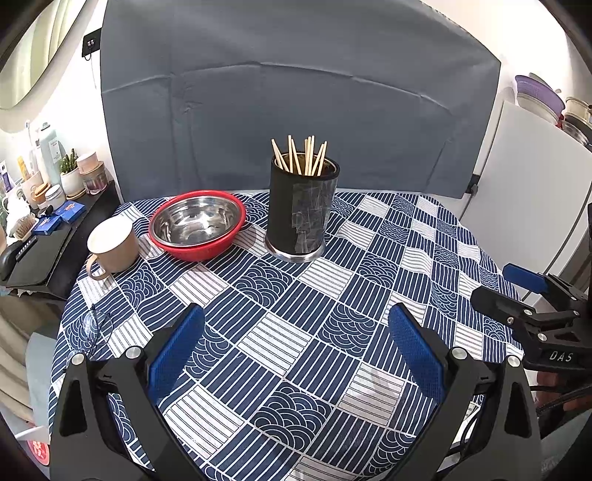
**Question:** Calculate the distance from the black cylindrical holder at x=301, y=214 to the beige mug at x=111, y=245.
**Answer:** ~12.6 inches

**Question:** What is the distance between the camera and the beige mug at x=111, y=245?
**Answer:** ~11.2 inches

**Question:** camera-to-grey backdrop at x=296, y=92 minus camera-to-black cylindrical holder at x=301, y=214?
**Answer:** ~3.1 inches

